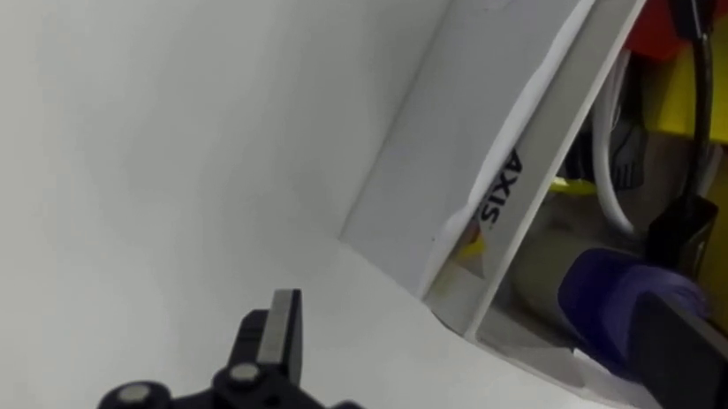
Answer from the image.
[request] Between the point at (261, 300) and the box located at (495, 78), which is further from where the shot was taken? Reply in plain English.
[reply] The point at (261, 300) is the more distant one.
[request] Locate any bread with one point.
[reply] I'd need a view that shows the bread, and this one doesn't.
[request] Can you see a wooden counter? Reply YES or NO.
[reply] NO
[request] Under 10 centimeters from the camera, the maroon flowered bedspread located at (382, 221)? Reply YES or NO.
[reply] This image doesn't seem to have a maroon flowered bedspread in it.
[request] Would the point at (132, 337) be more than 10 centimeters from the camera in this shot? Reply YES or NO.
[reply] YES
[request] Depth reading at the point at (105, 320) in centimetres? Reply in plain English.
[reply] It's about 22.4 centimeters away.
